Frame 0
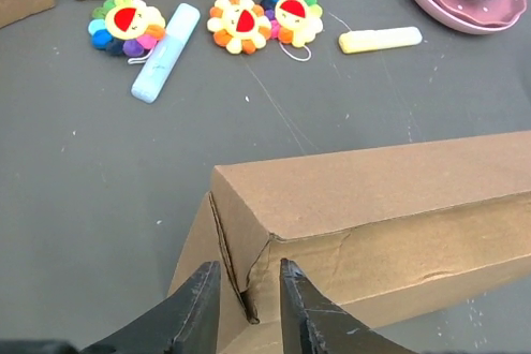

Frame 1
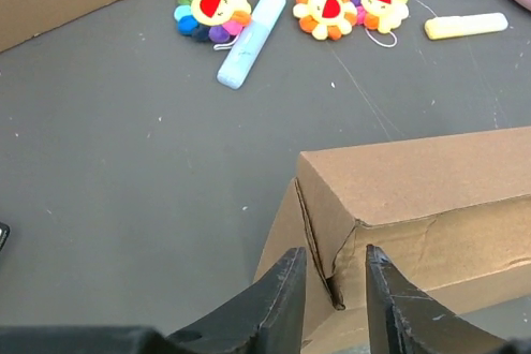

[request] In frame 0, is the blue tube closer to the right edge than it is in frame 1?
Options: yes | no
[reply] no
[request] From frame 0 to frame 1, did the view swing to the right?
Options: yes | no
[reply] no
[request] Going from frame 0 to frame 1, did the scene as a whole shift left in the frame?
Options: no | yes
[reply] no
